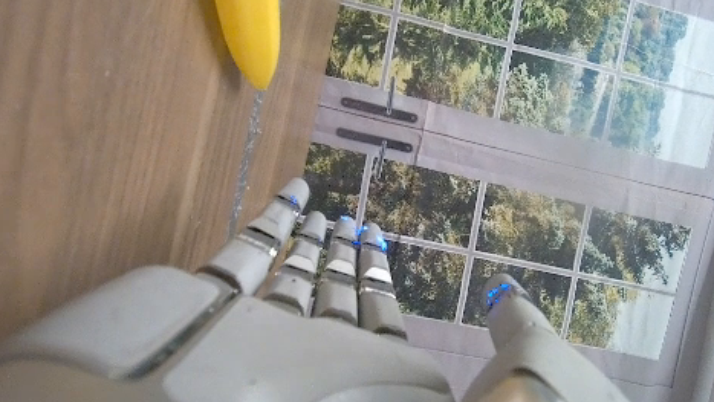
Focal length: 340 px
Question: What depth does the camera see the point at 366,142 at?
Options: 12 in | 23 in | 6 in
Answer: 23 in

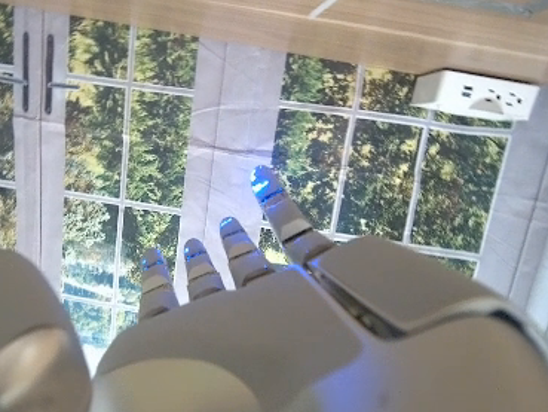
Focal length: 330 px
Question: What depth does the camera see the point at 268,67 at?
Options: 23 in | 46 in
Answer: 23 in

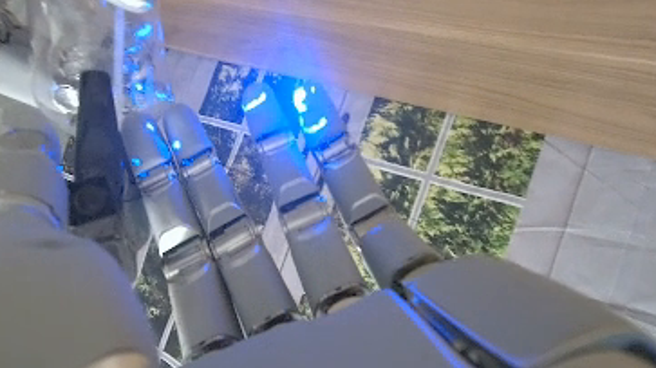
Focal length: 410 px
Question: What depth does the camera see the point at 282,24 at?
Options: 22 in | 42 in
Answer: 22 in

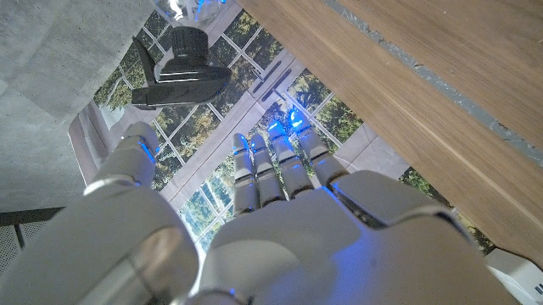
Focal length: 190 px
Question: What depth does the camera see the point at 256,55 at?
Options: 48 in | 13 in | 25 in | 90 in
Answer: 25 in

